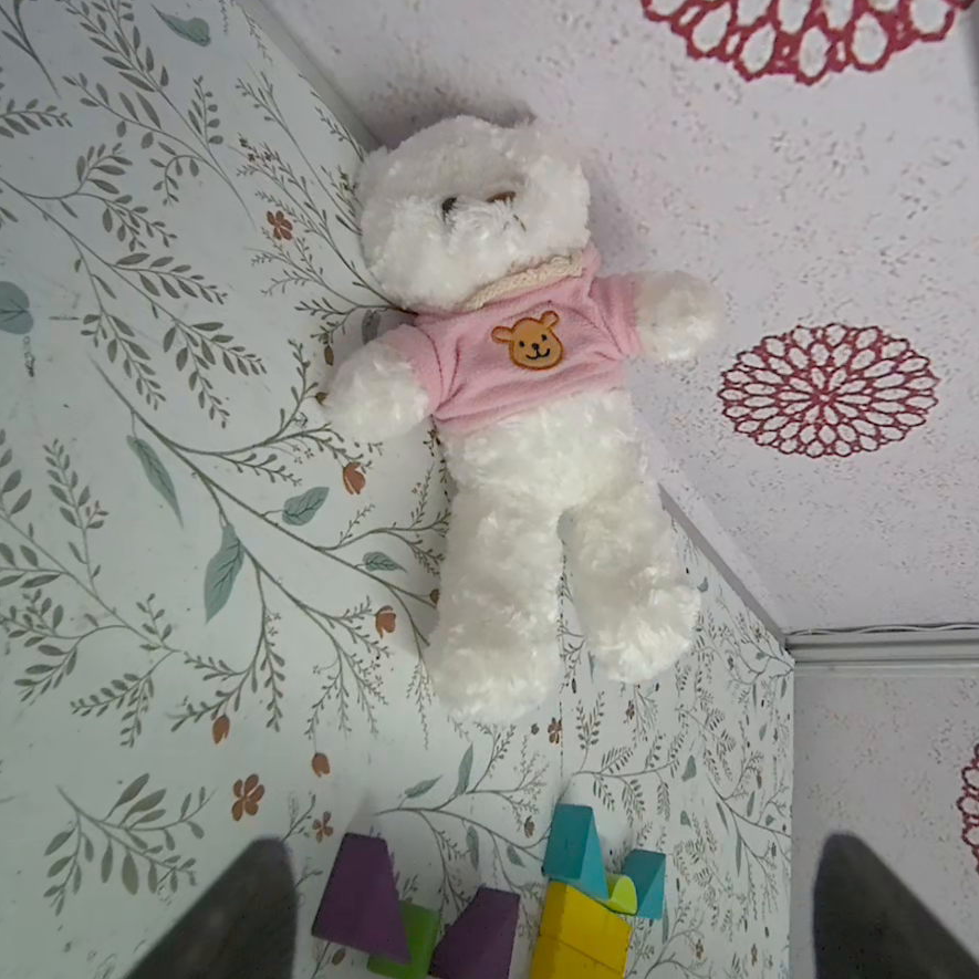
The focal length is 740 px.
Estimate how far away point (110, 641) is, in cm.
28.1
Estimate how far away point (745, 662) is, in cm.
76.6
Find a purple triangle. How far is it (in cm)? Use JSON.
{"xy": [474, 958], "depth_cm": 37.7}
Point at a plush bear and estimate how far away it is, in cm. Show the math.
Pixel: (510, 354)
Opposite edges: (498, 719), (538, 130)
Apparent size = sqrt((538 - 498)**2 + (719 - 130)**2) = 590 px
Actual size ~ 29.1 cm
Distance from the camera = focal length * actual size / apparent size = 740 * 29.1 / 590 = 36.5 cm
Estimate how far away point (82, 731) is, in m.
0.270
